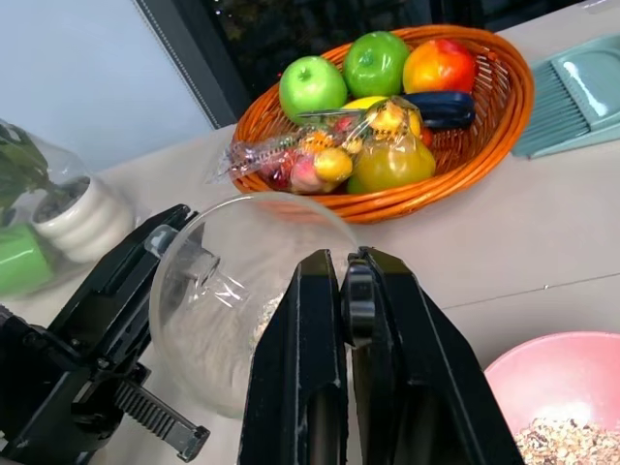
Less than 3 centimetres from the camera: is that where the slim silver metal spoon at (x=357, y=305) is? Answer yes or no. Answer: no
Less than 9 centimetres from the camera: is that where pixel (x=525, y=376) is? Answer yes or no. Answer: no
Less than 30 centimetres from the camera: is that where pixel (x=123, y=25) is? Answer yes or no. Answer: no
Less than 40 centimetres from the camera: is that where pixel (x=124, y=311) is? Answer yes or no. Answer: yes
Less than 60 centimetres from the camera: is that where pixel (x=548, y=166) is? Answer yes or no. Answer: yes
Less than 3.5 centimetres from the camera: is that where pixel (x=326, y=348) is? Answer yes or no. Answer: no
